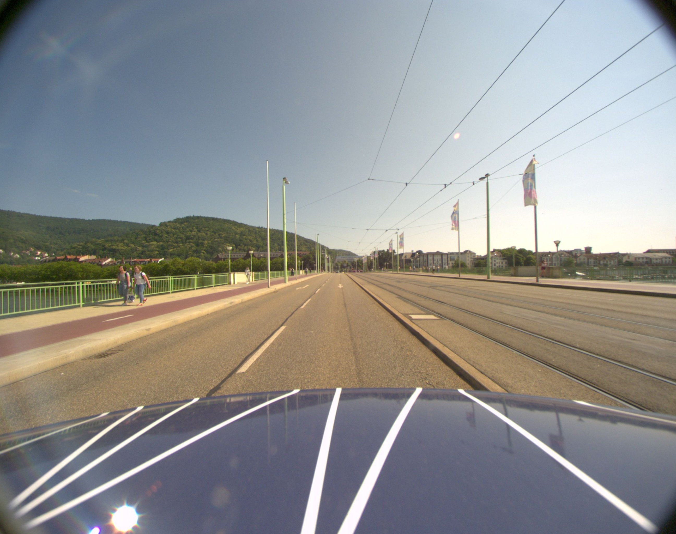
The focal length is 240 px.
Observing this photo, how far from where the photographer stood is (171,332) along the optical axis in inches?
269

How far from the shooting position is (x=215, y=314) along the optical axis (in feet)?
30.4

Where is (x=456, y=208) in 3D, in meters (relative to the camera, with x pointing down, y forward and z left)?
(-7.72, 30.00, -14.82)

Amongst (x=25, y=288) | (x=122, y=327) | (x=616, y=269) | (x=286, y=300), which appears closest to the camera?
(x=122, y=327)

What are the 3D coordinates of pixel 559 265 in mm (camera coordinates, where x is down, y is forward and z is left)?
(-349, 21625, -20025)

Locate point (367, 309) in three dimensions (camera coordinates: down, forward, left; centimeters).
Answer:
(157, 926, -108)

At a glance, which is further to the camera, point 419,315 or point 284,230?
point 284,230

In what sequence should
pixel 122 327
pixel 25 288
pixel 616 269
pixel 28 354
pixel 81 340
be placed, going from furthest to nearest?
1. pixel 616 269
2. pixel 25 288
3. pixel 122 327
4. pixel 81 340
5. pixel 28 354

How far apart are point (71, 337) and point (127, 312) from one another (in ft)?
11.6

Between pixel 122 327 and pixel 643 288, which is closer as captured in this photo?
pixel 122 327

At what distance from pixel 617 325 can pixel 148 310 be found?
1482 cm

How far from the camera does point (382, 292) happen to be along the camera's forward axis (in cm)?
1415

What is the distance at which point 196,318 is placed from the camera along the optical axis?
8.05m

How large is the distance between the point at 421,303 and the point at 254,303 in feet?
26.9

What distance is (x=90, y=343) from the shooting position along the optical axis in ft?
17.1

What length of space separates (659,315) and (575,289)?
8.79 metres

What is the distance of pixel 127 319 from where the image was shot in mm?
7643

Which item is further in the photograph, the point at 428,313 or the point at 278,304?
the point at 278,304

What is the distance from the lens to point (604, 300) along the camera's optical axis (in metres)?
10.6

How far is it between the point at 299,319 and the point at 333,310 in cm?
179

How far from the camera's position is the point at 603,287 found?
47.8ft

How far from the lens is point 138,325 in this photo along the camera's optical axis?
6819mm

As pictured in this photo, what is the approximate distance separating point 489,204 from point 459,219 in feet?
19.9
